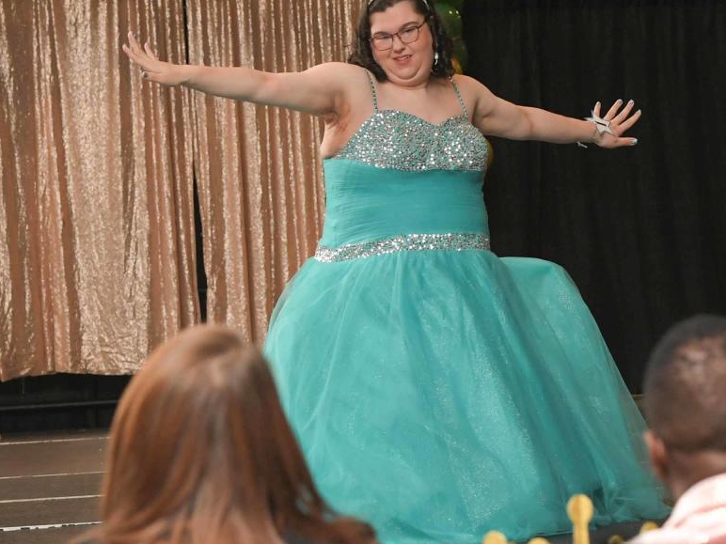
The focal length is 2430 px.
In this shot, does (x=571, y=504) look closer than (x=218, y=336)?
No

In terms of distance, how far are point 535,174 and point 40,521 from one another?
667 centimetres

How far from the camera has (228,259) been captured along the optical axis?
12664 mm

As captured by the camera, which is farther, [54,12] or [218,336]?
[54,12]

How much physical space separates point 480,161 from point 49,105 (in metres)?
5.92

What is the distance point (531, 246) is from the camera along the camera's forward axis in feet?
45.3

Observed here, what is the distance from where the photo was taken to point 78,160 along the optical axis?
40.8 feet

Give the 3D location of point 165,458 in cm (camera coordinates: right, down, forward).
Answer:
(-18, 17, 226)

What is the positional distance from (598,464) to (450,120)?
1.13 m

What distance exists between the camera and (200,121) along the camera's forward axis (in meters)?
12.6

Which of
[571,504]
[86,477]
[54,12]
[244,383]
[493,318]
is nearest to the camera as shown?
[244,383]

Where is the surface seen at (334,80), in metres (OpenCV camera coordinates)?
(-0.08, -0.52, 6.61)

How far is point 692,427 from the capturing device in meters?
2.34

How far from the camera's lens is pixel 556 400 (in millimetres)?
6336

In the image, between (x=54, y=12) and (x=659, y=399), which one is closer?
(x=659, y=399)

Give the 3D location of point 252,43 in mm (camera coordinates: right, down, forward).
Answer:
(-571, -1181, 12532)

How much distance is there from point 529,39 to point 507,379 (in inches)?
293

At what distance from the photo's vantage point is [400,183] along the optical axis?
260 inches

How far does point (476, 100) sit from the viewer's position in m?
7.19

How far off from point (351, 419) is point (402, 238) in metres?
0.73

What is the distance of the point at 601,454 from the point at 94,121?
6577mm

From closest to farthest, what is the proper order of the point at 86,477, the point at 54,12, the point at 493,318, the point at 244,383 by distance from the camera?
the point at 244,383 → the point at 493,318 → the point at 86,477 → the point at 54,12

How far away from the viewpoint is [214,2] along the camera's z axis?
1249cm
